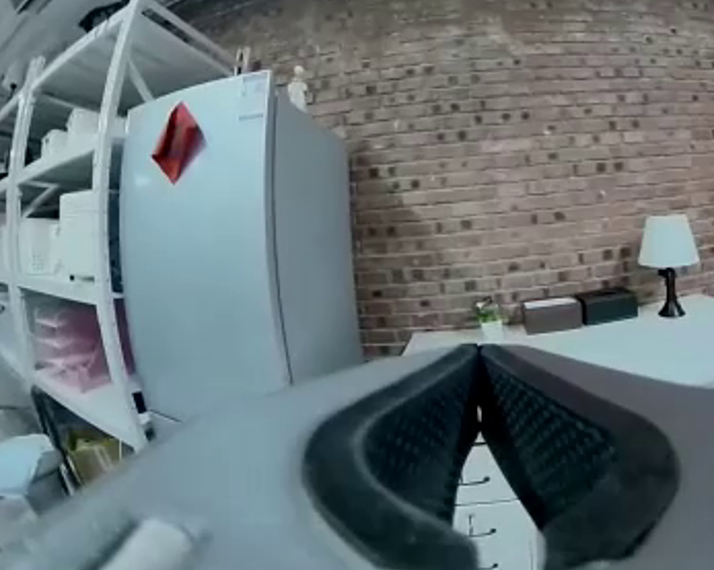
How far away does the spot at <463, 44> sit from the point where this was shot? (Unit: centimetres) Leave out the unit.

98.6

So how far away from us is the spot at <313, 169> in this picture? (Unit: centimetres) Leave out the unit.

90.9

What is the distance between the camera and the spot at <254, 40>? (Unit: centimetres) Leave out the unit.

133.3

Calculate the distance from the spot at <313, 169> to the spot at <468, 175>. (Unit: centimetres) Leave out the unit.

57.7

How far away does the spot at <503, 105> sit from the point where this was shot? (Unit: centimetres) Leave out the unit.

98.2

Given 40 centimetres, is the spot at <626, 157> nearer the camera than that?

no

